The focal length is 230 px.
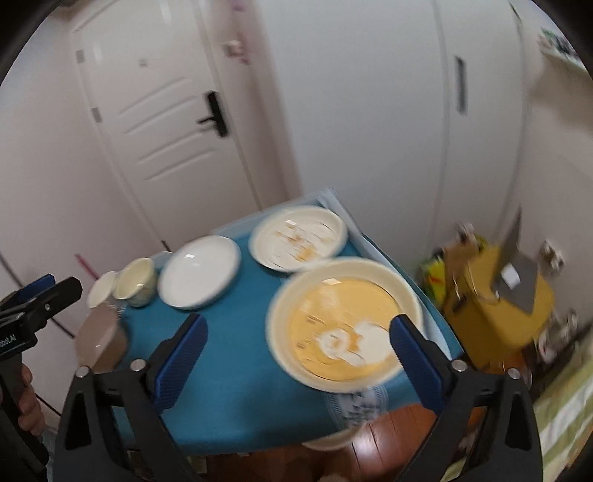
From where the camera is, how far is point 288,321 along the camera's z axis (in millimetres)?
323

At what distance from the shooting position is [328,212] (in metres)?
0.461

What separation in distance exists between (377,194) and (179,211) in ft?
4.096

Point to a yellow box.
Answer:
(497, 308)

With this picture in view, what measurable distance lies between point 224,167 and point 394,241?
1038mm

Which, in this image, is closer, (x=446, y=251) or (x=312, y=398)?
(x=312, y=398)

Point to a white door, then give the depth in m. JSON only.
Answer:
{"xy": [156, 111], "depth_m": 0.936}

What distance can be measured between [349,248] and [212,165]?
3.747 feet

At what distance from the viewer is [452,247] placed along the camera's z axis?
0.817m

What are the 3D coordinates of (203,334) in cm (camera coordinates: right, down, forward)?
(-4.6, 4.2, 10.3)

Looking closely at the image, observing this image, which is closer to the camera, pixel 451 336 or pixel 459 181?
pixel 451 336

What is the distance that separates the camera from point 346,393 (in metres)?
0.248

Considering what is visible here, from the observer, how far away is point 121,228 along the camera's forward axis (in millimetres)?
1093

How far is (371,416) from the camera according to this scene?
216mm

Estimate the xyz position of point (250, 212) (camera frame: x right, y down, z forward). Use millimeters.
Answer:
(-306, -262, 1516)

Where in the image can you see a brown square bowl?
[98, 326]

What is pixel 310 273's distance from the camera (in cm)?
35.3

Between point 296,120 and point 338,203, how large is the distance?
0.246 metres

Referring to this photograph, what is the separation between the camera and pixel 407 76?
44.0cm

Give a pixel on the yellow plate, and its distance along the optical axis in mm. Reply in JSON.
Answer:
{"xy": [334, 308], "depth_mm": 328}

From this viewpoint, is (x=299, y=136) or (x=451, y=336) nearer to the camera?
(x=451, y=336)
